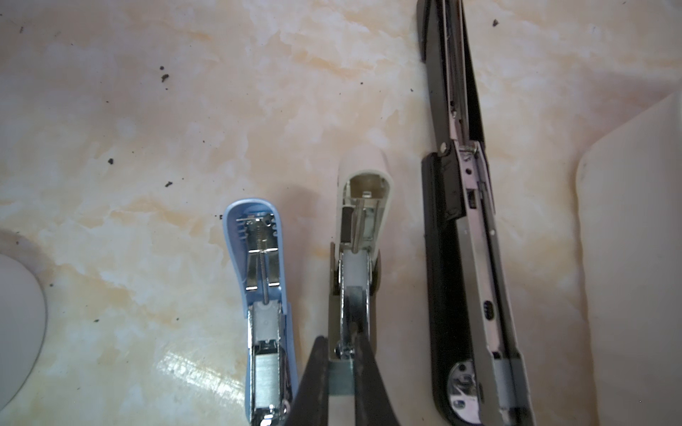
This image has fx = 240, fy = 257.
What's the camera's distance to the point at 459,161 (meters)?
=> 0.136 meters.
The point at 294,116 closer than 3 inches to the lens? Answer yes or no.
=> No.
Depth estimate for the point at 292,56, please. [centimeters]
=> 18.4 centimeters.
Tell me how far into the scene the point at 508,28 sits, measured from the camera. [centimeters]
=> 20.1 centimeters.
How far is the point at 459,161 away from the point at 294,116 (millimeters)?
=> 113 millimeters.
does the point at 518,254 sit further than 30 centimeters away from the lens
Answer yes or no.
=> No.
